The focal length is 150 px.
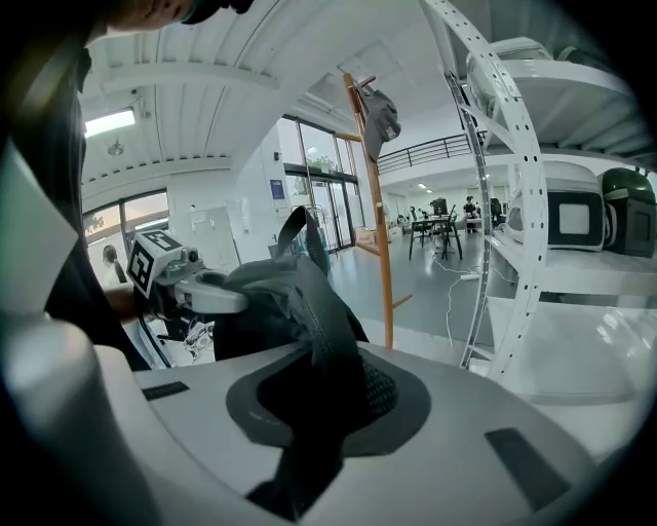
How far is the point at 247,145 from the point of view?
1.962 m

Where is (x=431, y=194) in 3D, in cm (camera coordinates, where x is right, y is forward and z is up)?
(362.2, 472.3, 247.7)

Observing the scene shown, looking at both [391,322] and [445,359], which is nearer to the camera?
[391,322]

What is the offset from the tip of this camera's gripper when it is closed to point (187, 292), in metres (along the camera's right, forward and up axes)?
(-0.172, 0.045, 0.017)

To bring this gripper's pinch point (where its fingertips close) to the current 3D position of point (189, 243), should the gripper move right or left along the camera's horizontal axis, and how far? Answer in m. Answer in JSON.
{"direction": "left", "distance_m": 2.068}

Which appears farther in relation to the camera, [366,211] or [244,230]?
[366,211]

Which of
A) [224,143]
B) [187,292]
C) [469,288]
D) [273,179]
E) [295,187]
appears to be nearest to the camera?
[187,292]

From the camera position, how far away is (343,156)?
5.056 metres

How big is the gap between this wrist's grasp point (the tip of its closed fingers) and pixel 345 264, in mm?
3403

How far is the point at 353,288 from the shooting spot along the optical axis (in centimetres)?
222.4

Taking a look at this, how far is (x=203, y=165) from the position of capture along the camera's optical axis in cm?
202.4

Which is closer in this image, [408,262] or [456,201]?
[408,262]

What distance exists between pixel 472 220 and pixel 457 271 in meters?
3.179

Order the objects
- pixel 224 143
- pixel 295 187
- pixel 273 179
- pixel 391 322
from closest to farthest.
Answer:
1. pixel 391 322
2. pixel 224 143
3. pixel 273 179
4. pixel 295 187

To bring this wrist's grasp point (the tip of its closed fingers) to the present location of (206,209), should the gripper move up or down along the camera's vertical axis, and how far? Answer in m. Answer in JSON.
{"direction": "up", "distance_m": 0.899}

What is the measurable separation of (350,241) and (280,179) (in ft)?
10.144

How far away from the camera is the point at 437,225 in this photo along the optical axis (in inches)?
121.52

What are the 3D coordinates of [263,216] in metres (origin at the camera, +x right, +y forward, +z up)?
(-1.390, 2.981, 0.980)

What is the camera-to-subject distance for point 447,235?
2383mm

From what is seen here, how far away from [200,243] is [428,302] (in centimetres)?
307.7

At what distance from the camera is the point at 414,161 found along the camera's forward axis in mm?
4816

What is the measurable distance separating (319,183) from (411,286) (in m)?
3.912

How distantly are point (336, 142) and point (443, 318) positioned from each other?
6.131 meters

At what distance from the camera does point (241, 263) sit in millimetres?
2406

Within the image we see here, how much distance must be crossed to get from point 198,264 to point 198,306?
0.093 metres

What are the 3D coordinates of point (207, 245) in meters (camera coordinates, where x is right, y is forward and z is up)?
(-1.871, 1.996, 0.285)

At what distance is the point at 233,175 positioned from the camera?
97.40 inches
